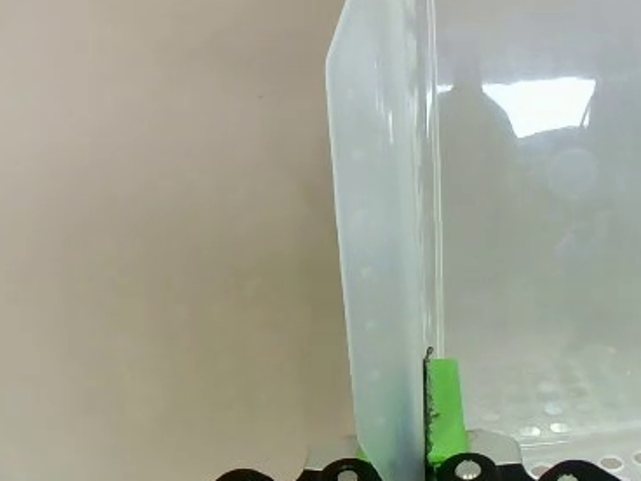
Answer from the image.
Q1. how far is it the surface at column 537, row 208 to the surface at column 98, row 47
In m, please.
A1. Just about 0.169 m.

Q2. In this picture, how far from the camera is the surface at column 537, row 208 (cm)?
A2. That's 19.8 cm.

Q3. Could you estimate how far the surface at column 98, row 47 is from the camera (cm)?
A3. Approximately 22.3 cm.

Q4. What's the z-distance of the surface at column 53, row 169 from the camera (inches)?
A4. The depth is 9.6 in.

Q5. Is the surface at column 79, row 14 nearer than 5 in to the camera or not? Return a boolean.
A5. False

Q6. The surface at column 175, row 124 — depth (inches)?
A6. It's roughly 8.9 in from the lens.

